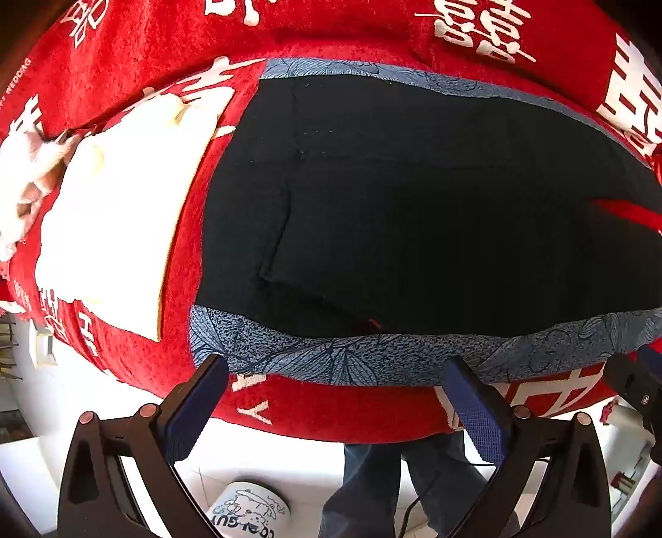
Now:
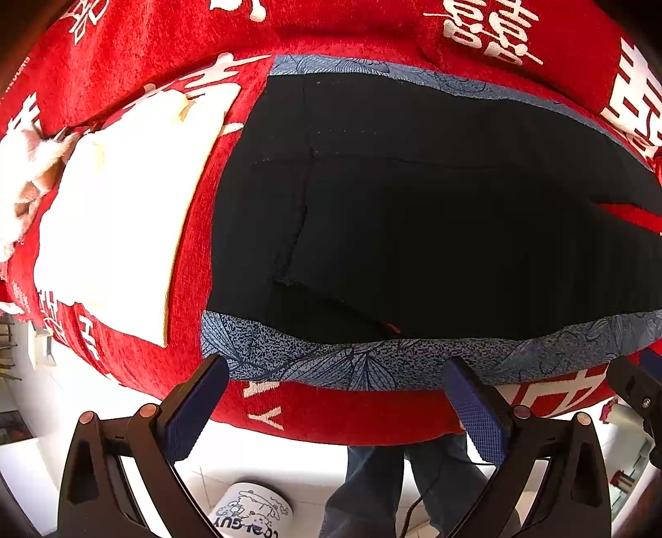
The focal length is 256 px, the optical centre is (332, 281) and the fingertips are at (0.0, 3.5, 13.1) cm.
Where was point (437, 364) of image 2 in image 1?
[419, 360]
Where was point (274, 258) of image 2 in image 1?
[259, 255]
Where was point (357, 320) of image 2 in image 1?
[340, 315]
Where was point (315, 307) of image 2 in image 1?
[296, 302]
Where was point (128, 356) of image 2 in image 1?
[124, 351]
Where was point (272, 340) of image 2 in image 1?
[255, 334]
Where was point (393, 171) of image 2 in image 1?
[379, 171]
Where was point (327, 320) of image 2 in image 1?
[309, 315]
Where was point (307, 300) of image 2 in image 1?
[289, 295]
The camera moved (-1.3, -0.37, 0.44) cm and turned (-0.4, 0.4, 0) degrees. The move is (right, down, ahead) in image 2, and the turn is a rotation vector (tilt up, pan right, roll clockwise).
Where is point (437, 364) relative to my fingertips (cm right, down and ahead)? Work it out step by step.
Match in image 1: (419, 360)
Lens distortion: too large to triangulate
Depth by eye ≈ 14.9 cm
Right of the camera ≈ 6.8 cm
Down from the camera ≈ 5.4 cm
From the fingertips = (right, down, depth) - fingertips = (6.8, 5.4, 14.9) - (0.0, 3.5, 13.1) = (6.8, 1.9, 1.8) cm
Between the fingers? no
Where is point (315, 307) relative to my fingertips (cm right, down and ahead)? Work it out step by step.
Match in image 1: (296, 302)
Lens distortion: small
With the camera's turn undone = (296, 302) rotated by (0.4, -0.4, 0) degrees = (294, 300)
Parallax in x = 294 - 315 = -21 px
Pixels from centre = 294 - 332 = -38 px
Depth = (focal length · move right - pixels from centre · move ahead) / parallax = (256 · (-1.3) - (-38) · 0.44) / (-21) = (-332.8 - (-16.72)) / (-21) = -316.08 / (-21) = 15.1 cm
Right of the camera = (x - centre x) · depth / focal length = (315 - 332) · 15.1 / 256 = -1.0 cm
Down from the camera = (y - centre y) · depth / focal length = (307 - 281) · 15.1 / 256 = 1.5 cm
From the fingertips = (right, down, depth) - fingertips = (-1.0, 1.5, 15.1) - (0.0, 3.5, 13.1) = (-1.0, -2.0, 2.0) cm
Between the fingers? no
